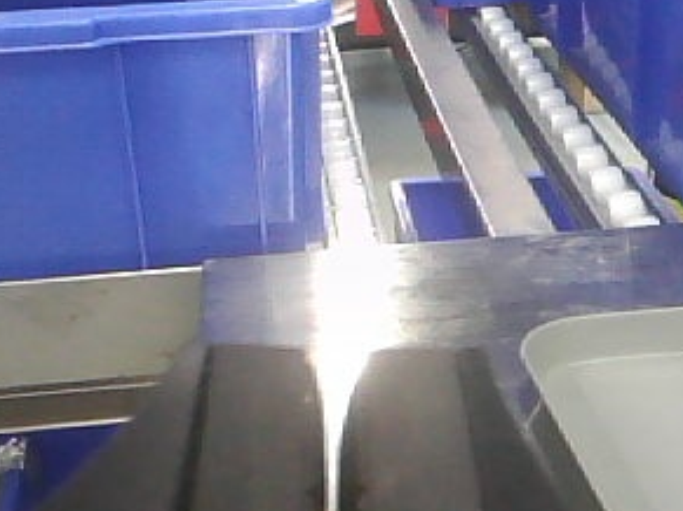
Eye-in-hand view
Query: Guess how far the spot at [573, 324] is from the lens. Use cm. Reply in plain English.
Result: The spot at [573, 324] appears at a camera distance of 46.5 cm.
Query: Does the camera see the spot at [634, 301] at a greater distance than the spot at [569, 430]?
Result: yes
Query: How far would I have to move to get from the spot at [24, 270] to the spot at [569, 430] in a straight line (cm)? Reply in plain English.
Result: From the spot at [24, 270] to the spot at [569, 430] it is 33.8 cm.
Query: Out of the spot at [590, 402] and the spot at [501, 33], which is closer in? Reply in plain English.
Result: Of the spot at [590, 402] and the spot at [501, 33], the shallower in depth is the spot at [590, 402].
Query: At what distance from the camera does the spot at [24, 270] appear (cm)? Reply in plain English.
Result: The z-distance from the camera to the spot at [24, 270] is 64.4 cm.
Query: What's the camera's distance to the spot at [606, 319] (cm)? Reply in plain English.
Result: From the viewpoint of this photo, the spot at [606, 319] is 46.7 cm away.
